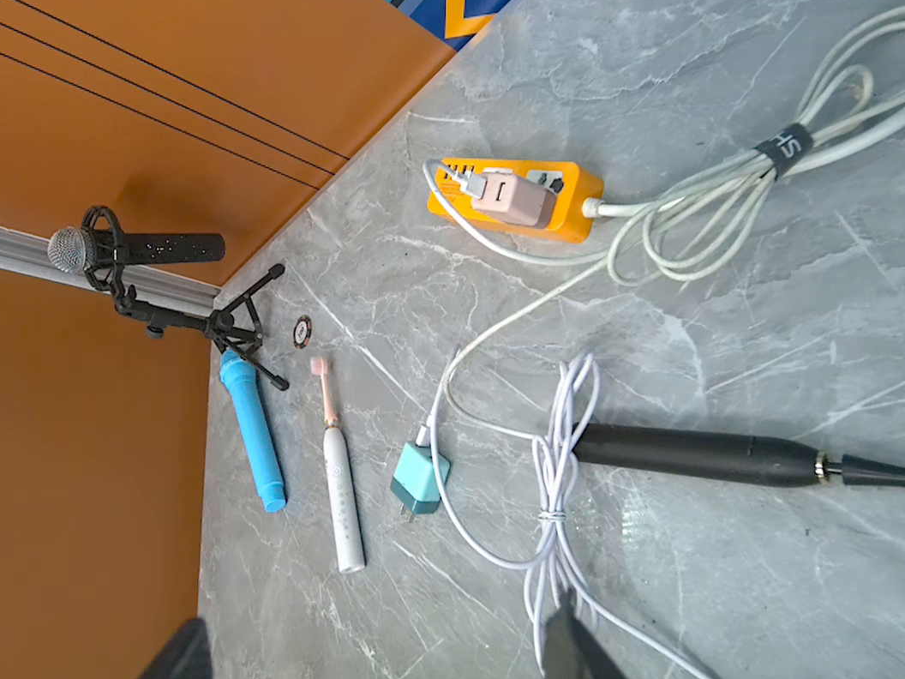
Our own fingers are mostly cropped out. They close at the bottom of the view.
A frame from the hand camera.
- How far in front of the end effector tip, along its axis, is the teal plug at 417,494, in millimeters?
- The teal plug at 417,494: 303 mm.
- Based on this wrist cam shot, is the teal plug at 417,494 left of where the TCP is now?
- no
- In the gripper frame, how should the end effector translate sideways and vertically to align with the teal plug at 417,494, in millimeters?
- You'd move 28 mm right and 244 mm down.
